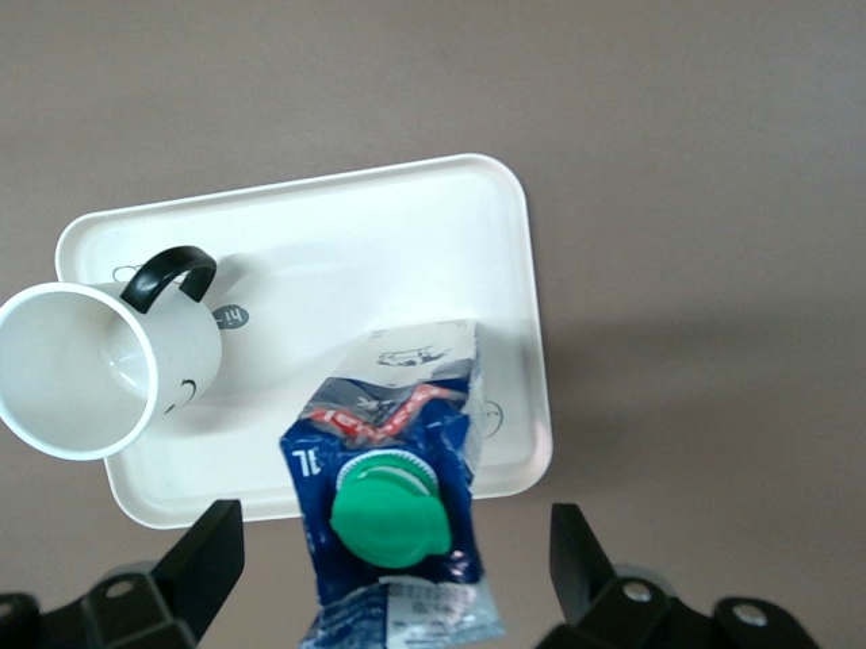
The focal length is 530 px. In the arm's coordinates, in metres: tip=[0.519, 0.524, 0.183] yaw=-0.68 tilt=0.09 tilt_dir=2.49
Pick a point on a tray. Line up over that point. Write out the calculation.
Tray: pixel (329, 260)
Where the gripper would land: (401, 517)
Offset right in the picture ≈ -0.073 m
Offset up in the picture ≈ 0.082 m
Picture right, in the arm's axes = (cos(yaw), sin(yaw)) = (cos(-0.68), sin(-0.68)) = (0.778, -0.629)
Picture up, in the arm's axes = (-sin(yaw), cos(yaw)) = (0.629, 0.778)
Move = offset right × picture right + offset up × picture up = -0.073 × (0.778, -0.629) + 0.082 × (0.629, 0.778) = (-0.005, 0.110) m
Target = tip + move = (0.519, 0.524) + (-0.005, 0.110) = (0.514, 0.634) m
Distance to move = √((-0.005)² + 0.110²) = 0.110 m
Already lined up (within 0.02 m)? 0.110 ≥ 0.02, so no
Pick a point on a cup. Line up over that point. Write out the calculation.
Cup: pixel (100, 358)
Where the gripper would land: (401, 517)
Offset right in the picture ≈ -0.223 m
Offset up in the picture ≈ 0.020 m
Picture right, in the arm's axes = (cos(yaw), sin(yaw)) = (cos(-0.68), sin(-0.68)) = (0.778, -0.629)
Picture up, in the arm's axes = (-sin(yaw), cos(yaw)) = (0.629, 0.778)
Move = offset right × picture right + offset up × picture up = -0.223 × (0.778, -0.629) + 0.020 × (0.629, 0.778) = (-0.161, 0.156) m
Target = tip + move = (0.519, 0.524) + (-0.161, 0.156) = (0.358, 0.680) m
Distance to move = √((-0.161)² + 0.156²) = 0.224 m
Already lined up (within 0.02 m)? 0.224 ≥ 0.02, so no
